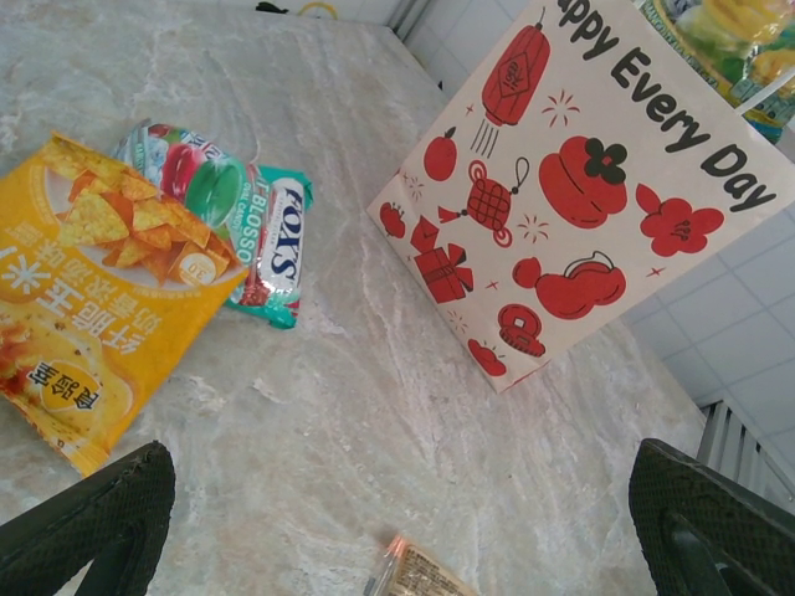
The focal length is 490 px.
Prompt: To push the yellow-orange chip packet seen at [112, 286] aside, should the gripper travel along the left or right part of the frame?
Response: left

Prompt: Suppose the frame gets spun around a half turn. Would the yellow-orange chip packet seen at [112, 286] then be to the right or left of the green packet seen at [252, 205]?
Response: right

